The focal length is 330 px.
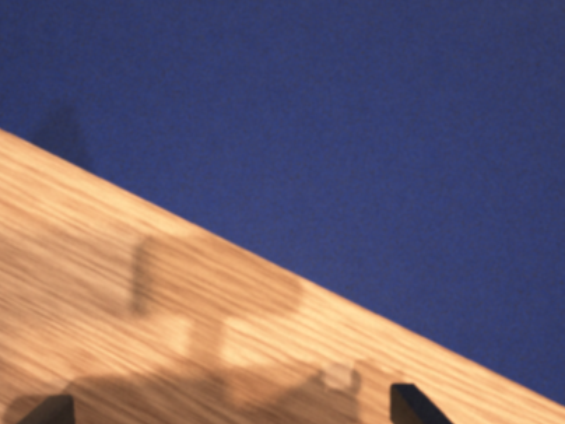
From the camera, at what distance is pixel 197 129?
91.1 centimetres

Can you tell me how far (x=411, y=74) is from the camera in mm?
1112

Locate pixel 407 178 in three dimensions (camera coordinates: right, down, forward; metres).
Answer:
(0.341, -0.087, 0.956)

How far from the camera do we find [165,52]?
99.7 centimetres

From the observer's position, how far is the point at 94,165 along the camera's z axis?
82.0 centimetres

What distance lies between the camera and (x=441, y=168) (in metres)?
0.99

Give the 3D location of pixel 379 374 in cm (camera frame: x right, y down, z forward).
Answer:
(4.1, 7.0, 13.8)

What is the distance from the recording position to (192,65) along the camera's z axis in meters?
0.99

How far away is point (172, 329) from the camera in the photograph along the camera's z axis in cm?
13.1

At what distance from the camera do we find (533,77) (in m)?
1.19

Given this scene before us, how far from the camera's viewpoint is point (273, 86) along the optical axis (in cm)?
101.0

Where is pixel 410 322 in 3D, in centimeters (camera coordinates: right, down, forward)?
(30.3, 26.8, 79.2)
